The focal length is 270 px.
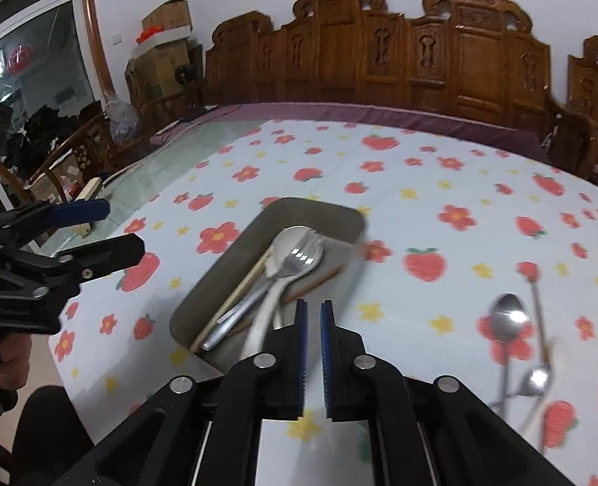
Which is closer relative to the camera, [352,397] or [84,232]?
[352,397]

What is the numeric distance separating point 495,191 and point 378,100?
967 mm

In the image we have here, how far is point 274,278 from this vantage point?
287 mm

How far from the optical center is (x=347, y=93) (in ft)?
3.87

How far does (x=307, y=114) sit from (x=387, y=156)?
778 mm

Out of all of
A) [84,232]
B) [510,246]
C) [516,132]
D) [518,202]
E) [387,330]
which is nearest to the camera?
[387,330]

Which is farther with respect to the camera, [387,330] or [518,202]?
[518,202]

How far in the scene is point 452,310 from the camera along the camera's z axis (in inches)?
9.09

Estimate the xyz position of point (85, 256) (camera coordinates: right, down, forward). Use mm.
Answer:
(-106, 7, 101)

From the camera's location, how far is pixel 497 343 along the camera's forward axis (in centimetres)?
19.0

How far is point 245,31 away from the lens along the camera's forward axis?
1.28m

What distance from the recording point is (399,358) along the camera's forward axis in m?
0.21

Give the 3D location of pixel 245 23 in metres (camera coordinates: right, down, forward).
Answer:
(-0.363, -1.394, 1.251)

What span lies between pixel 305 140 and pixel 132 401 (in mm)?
589

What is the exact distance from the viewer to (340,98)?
1211 millimetres

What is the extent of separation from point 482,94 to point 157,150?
51.79 inches

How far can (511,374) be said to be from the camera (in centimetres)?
16.4
